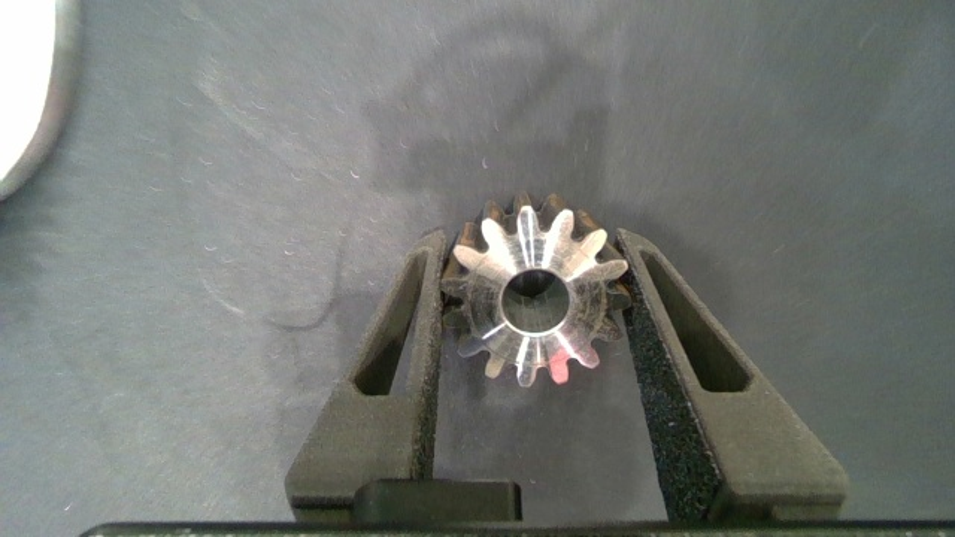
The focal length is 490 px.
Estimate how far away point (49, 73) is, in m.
0.116
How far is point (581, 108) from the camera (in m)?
0.118
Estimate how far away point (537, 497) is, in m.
0.154
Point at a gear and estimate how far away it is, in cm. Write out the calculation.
Pixel: (534, 288)
Edges: (531, 206), (538, 367)
Size in the image = sqrt((538 - 531)^2 + (367 - 206)^2) = 161 px
Real size ≈ 3.5 cm
Distance = focal length * real size / size in the image = 490 * 3.5 / 161 = 10.7 cm
